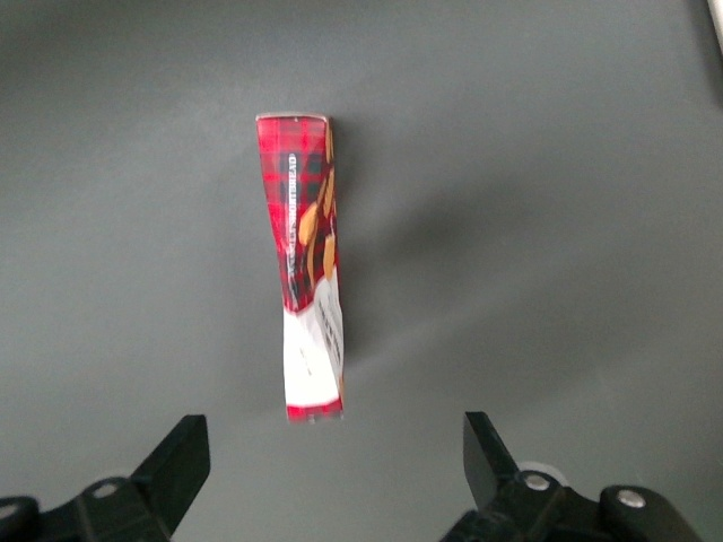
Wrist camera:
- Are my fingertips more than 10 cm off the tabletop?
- yes
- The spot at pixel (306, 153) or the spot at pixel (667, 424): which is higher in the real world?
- the spot at pixel (306, 153)
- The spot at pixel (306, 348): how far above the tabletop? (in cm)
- approx. 10.4 cm
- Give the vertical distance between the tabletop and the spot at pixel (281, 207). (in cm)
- approx. 10.7 cm
